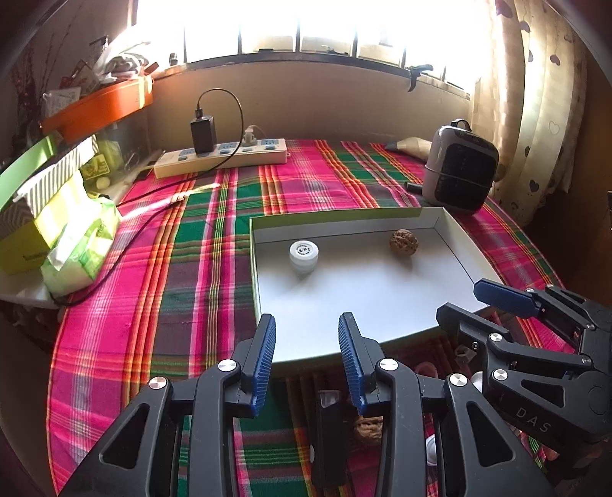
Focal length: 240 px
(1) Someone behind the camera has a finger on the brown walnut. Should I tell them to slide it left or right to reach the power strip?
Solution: Left
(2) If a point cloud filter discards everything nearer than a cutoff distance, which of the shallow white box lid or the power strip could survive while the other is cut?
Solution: The power strip
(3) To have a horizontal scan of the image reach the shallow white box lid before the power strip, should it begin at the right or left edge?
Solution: Right
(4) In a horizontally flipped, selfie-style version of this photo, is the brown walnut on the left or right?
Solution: Left
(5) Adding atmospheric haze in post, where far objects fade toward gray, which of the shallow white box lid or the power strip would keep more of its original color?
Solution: The shallow white box lid
